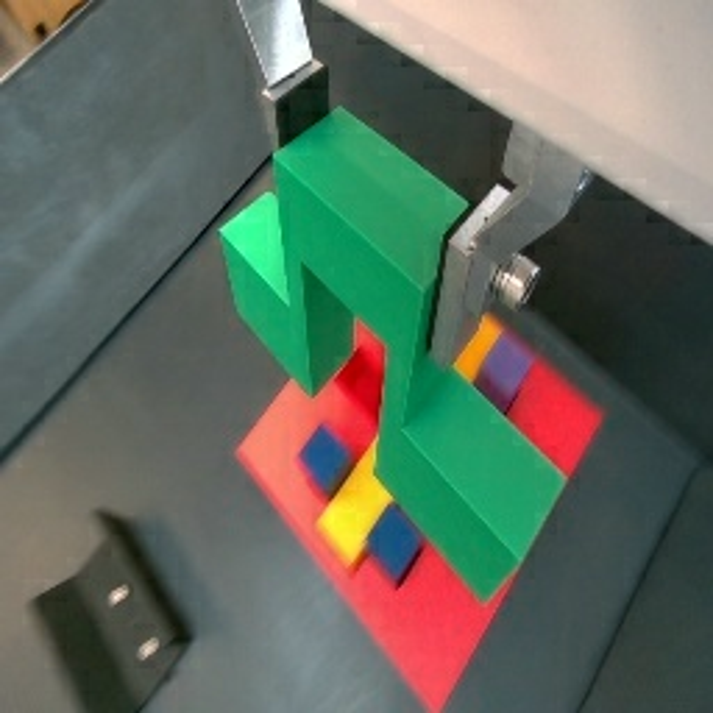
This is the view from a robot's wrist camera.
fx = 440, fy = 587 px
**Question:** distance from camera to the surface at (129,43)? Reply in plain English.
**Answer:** The surface at (129,43) is at a depth of 486 mm.

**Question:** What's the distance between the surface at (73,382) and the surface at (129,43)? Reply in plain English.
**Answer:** In the real scene, the surface at (73,382) and the surface at (129,43) are separated by 297 mm, point to point.

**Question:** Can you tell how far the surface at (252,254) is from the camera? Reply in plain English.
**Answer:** As far as I can tell, the surface at (252,254) is 205 mm from the camera.

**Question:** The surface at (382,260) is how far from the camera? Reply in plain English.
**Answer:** From where the picture was taken, the surface at (382,260) is about 127 mm away.

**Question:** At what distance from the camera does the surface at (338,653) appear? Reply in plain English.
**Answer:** The photo places the surface at (338,653) at a depth of 386 mm.

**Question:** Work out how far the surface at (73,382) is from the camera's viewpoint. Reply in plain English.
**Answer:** The camera sees the surface at (73,382) at a depth of 496 mm.

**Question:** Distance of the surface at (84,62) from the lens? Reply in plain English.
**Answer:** From the lens, the surface at (84,62) is about 470 mm away.

